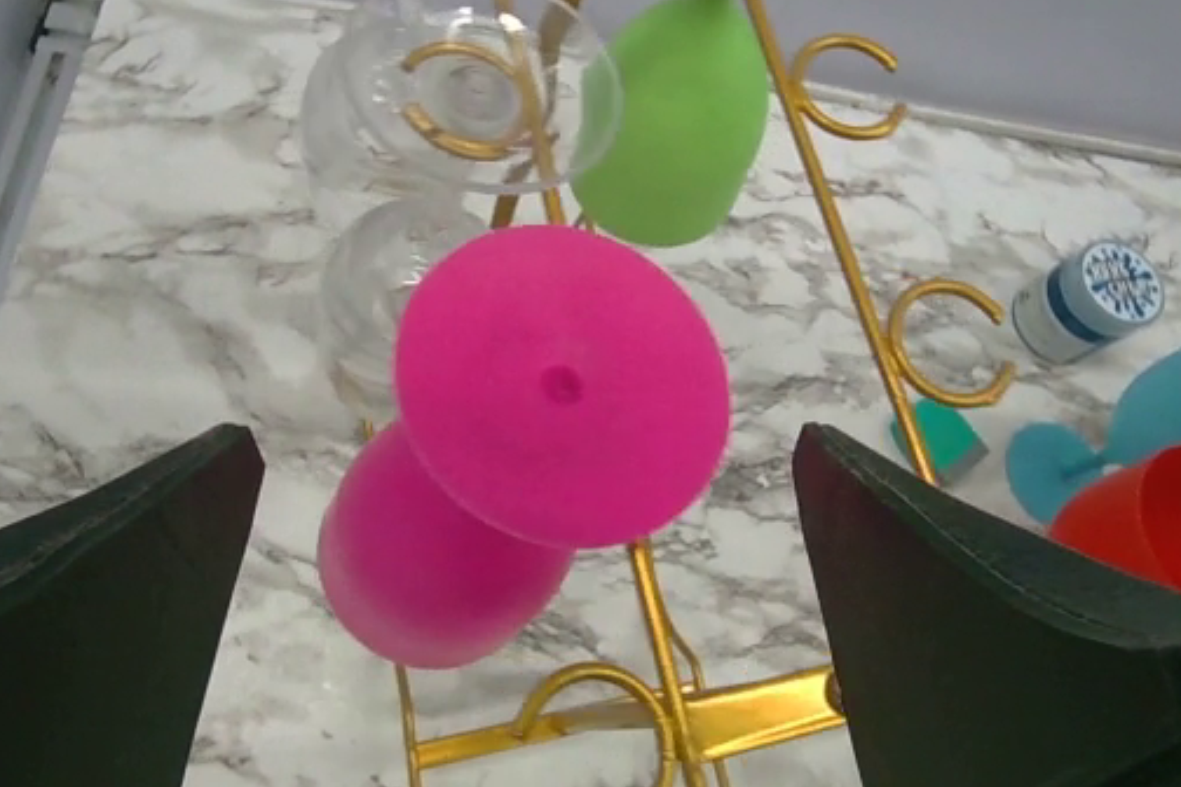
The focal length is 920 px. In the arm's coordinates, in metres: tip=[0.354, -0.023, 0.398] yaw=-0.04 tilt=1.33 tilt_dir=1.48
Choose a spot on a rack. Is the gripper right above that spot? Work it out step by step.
Rack: at (704, 722)
Spot straight below the gripper: (493, 505)
Error right in the picture ~ 0.047 m
Error up in the picture ~ -0.039 m
Picture right, in the arm's axes = (cos(yaw), sin(yaw)) = (cos(-0.04), sin(-0.04)) = (0.999, -0.040)
Picture up, in the arm's axes = (-sin(yaw), cos(yaw)) = (0.040, 0.999)
Move = error right * picture right + error up * picture up = 0.047 * (0.999, -0.040) + (-0.039) * (0.040, 0.999) = (0.045, -0.041) m
Goal = tip + move = (0.354, -0.023) + (0.045, -0.041) = (0.399, -0.064) m
Length of the move = sqrt(0.045**2 + (-0.041)**2) = 0.061 m
Lined up (within 0.02 m)? 0.061 >= 0.02, so no
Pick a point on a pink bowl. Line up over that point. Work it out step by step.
Pink bowl: at (427, 586)
Spot straight below the gripper: (493, 505)
Error right in the picture ~ -0.005 m
Error up in the picture ~ 0.001 m
Picture right, in the arm's axes = (cos(yaw), sin(yaw)) = (cos(-0.04), sin(-0.04)) = (0.999, -0.040)
Picture up, in the arm's axes = (-sin(yaw), cos(yaw)) = (0.040, 0.999)
Move = error right * picture right + error up * picture up = -0.005 * (0.999, -0.040) + 0.001 * (0.040, 0.999) = (-0.005, 0.001) m
Goal = tip + move = (0.354, -0.023) + (-0.005, 0.001) = (0.349, -0.022) m
Length of the move = sqrt((-0.005)**2 + 0.001**2) = 0.005 m
Lined up already (within 0.02 m)? 0.005 < 0.02, so yes
